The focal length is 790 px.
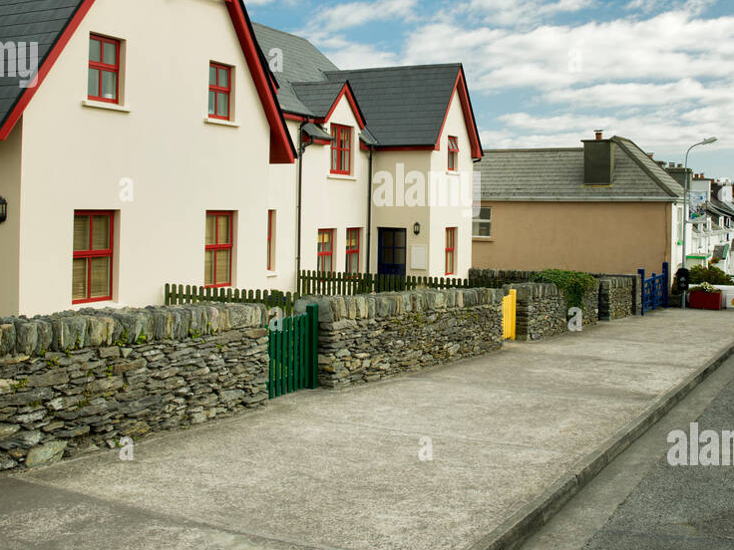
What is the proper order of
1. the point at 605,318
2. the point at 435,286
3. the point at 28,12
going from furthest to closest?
1. the point at 605,318
2. the point at 435,286
3. the point at 28,12

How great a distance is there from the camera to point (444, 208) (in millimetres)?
28189

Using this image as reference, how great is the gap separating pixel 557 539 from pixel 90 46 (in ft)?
37.0

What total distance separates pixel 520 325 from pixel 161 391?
12.7 meters

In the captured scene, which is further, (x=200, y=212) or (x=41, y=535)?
(x=200, y=212)

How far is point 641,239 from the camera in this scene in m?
38.1

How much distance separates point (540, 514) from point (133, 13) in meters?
11.5

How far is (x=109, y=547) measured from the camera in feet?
20.8

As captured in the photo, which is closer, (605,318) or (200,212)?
(200,212)

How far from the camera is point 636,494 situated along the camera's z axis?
8016mm

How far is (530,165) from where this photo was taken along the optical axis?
43.0 meters

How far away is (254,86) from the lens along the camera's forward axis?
17.6 meters

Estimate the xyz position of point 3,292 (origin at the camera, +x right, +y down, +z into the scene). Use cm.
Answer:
(-560, 25, 1269)

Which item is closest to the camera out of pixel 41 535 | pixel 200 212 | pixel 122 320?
pixel 41 535

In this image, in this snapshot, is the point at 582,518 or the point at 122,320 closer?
the point at 582,518

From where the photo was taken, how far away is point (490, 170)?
4407 centimetres

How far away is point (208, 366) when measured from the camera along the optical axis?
10678 millimetres

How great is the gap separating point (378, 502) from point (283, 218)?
16.2 meters

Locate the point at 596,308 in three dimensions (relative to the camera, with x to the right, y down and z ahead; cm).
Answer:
(775, 112, 2602)

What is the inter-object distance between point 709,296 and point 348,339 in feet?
83.2

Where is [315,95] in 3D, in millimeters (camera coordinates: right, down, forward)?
(-1592, -5689, 24744)

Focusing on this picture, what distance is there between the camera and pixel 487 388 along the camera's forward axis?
13.7 meters

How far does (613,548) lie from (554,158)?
125 ft
